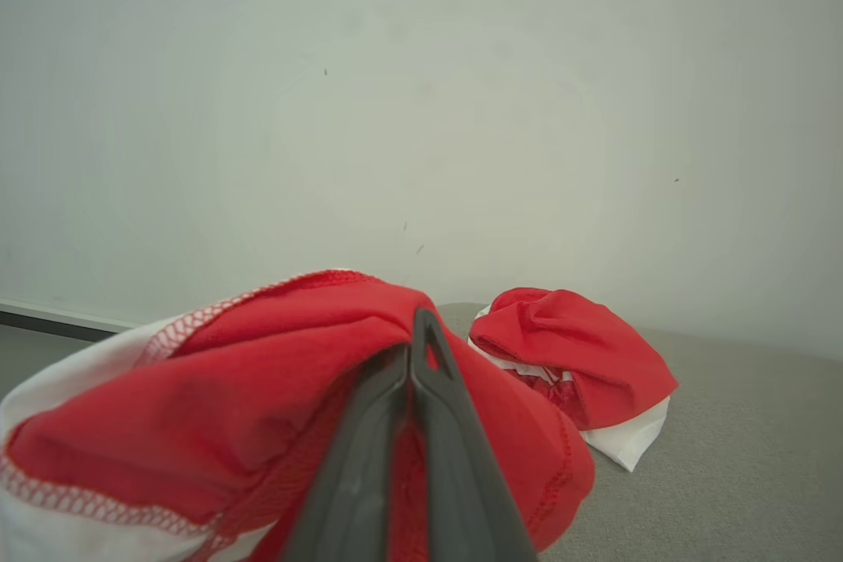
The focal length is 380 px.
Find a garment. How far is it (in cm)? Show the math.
Position in the image: (550, 336)
Endpoints: (501, 294), (661, 427)
Apparent size = √((661 − 501)² + (427 − 294)²) = 208 px
Physical size ≈ 20.2 cm
Distance = focal length × physical size / apparent size = 380 × 20.2 / 208 = 36.9 cm
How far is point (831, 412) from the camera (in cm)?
41.3
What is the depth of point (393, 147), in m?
0.573
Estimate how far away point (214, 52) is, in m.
0.518
